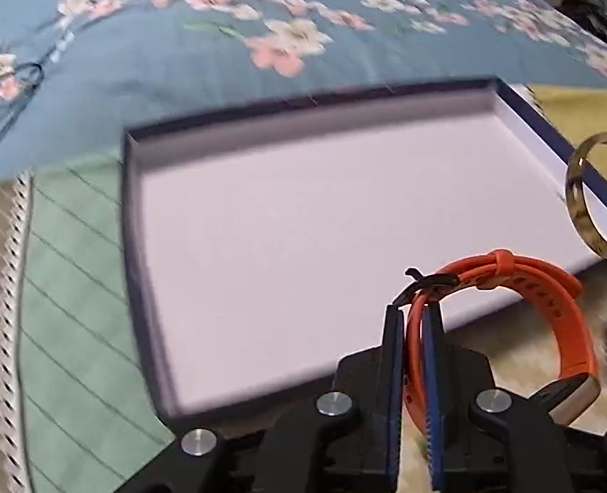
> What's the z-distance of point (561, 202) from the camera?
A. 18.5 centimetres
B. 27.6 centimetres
B.
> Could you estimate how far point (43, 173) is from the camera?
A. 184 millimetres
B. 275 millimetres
B.
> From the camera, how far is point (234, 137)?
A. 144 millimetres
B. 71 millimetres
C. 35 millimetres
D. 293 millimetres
D.
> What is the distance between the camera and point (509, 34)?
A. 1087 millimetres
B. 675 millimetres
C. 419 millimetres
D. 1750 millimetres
B.
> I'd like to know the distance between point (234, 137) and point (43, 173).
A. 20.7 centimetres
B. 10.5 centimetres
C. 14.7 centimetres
C.
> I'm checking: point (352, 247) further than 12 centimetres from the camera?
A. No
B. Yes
B.
